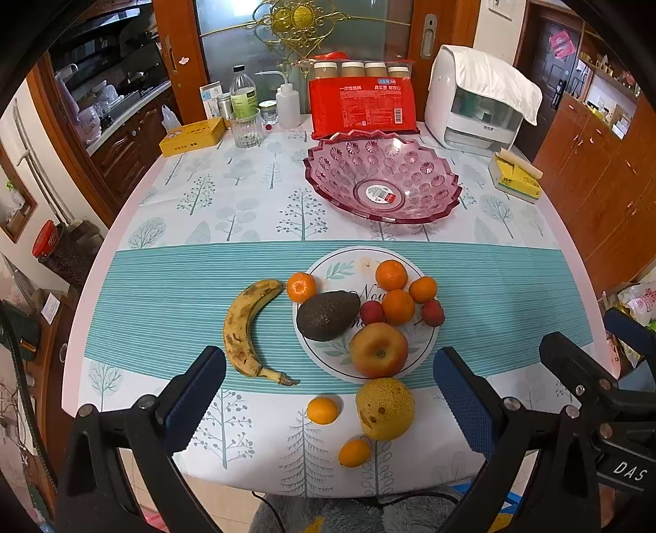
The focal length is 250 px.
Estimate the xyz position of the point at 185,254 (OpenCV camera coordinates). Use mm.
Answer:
(-242, -40, 386)

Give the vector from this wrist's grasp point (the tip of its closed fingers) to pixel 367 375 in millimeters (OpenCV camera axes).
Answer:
(45, 74, 134)

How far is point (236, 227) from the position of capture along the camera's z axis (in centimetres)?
41.3

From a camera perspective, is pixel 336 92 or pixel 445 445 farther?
pixel 336 92

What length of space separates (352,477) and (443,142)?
732 mm

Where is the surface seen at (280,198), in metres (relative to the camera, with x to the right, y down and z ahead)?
(-0.087, -0.149, 0.449)

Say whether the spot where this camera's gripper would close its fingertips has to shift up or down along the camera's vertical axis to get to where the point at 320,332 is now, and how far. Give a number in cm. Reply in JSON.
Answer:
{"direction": "down", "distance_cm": 2.7}

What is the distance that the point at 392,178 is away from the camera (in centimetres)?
47.5

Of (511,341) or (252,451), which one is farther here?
(511,341)

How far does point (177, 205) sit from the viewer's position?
17.79 inches

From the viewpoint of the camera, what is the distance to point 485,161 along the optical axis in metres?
0.55

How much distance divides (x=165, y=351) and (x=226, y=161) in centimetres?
44.8

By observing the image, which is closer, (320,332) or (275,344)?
(320,332)

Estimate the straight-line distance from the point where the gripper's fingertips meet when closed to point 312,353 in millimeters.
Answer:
188

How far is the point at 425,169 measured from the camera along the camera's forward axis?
445 mm

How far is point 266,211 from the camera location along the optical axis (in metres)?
0.43

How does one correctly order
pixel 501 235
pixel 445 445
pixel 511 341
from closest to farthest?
pixel 445 445
pixel 511 341
pixel 501 235

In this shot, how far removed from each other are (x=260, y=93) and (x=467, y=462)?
0.92 metres

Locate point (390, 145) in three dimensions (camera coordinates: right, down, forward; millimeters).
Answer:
(136, -280, 469)

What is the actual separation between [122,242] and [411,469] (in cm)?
64.4

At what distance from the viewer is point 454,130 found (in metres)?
0.51

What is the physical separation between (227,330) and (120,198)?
1430 mm

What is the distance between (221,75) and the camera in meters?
0.53

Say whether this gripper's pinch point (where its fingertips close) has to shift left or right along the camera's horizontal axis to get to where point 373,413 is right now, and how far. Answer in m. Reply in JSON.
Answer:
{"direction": "right", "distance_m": 0.044}

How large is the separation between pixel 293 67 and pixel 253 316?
2.372 feet

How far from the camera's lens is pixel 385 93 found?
0.49 metres

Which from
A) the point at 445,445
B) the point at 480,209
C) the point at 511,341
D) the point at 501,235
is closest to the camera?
the point at 445,445
